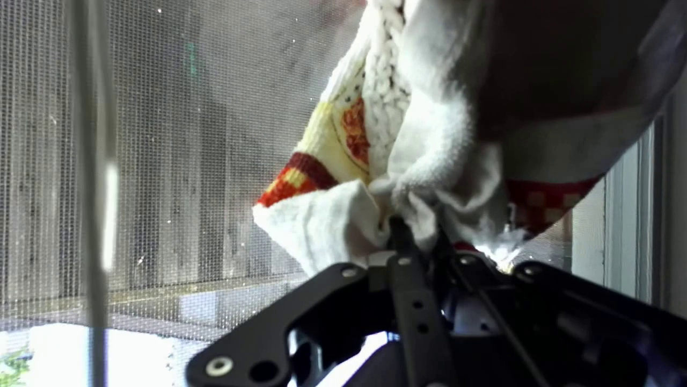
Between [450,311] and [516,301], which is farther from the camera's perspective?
[450,311]

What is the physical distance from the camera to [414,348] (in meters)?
0.081

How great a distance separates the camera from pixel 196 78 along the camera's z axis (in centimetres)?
53.5

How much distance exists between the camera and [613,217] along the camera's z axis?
0.560 m

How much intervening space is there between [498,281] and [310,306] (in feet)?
0.182

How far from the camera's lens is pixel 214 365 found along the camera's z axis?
8.3cm

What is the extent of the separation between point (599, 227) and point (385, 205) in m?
0.555

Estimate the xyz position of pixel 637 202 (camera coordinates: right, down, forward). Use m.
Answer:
(0.385, 0.009, 0.521)

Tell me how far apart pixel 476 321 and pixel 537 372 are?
30mm

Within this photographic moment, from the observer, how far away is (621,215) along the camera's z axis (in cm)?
54.5

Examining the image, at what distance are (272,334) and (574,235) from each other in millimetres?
659

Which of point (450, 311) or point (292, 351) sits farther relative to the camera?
point (450, 311)

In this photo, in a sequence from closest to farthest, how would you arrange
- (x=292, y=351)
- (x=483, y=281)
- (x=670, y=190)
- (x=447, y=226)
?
(x=292, y=351) → (x=483, y=281) → (x=447, y=226) → (x=670, y=190)

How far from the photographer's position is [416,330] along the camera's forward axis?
0.287 ft

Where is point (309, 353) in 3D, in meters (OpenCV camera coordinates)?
(-0.009, 0.041, 0.102)

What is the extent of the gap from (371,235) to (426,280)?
0.045 m

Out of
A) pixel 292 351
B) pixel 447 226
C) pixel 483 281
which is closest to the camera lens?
pixel 292 351

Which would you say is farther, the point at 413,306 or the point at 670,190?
the point at 670,190

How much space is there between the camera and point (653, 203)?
503 millimetres

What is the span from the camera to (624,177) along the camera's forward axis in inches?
21.38

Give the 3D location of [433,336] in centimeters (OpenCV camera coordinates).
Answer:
(1.9, 3.1, 8.6)

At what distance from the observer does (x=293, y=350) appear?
93 millimetres
